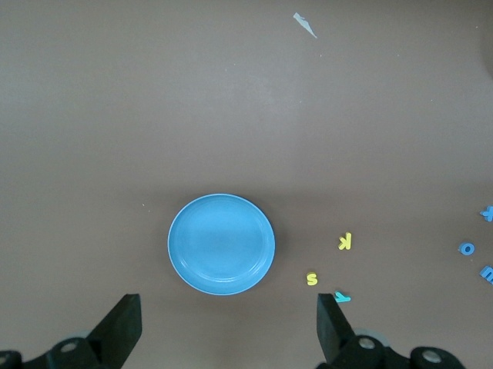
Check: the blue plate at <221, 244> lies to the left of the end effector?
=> yep
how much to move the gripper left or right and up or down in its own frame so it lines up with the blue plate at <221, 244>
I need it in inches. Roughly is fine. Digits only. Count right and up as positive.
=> (-2, -3)
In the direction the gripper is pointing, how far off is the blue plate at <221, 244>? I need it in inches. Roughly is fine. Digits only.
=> 16
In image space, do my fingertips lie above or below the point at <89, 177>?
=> below
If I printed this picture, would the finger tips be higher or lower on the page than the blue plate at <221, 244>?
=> lower
